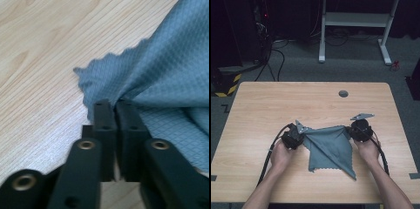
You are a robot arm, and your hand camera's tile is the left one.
(1) how far away is point (36, 24) from the camera in this shot
A rough figure will do.
Solution: 17 cm
(2) Estimate how far point (145, 138) lies from point (96, 151) in the physical scene. A rough figure will do.
Solution: 2 cm
(3) depth of point (115, 39)
A rough figure will do.
Solution: 15 cm
(4) I need to know if point (10, 76) is closer than 30 cm to the camera.
Solution: yes
(5) Along the viewing direction, how far away is point (145, 138)? A rough figure will do.
Solution: 8 cm
(6) Compute the norm of the vector from point (32, 50) to point (10, 76). A rough figure will do.
Solution: 3 cm
(7) How far does point (96, 151) lie from the point of view of this shot? A rough figure will do.
Solution: 7 cm
